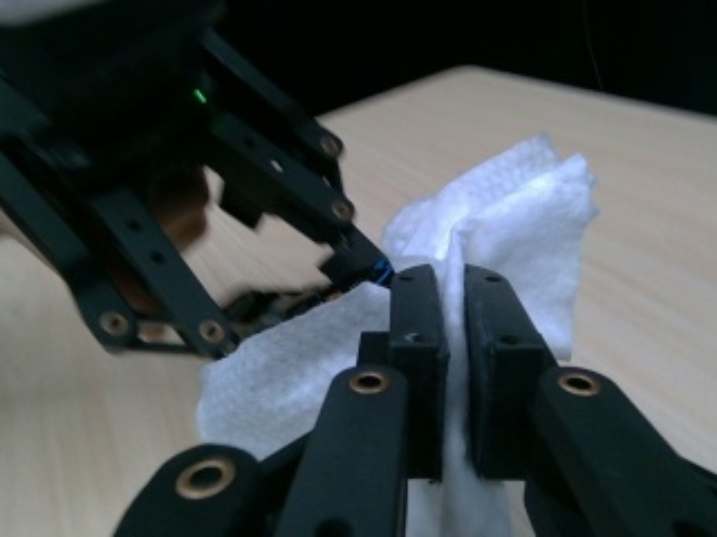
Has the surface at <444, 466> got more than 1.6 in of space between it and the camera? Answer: yes
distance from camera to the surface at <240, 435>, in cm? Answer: It's roughly 11.6 cm from the lens.
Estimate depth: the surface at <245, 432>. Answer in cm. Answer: Roughly 11.5 cm from the viewpoint.
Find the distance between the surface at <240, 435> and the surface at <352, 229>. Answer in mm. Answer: Somewhere around 70 mm.
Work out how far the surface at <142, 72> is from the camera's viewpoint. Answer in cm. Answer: I'd estimate 13.1 cm.
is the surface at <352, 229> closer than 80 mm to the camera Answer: no
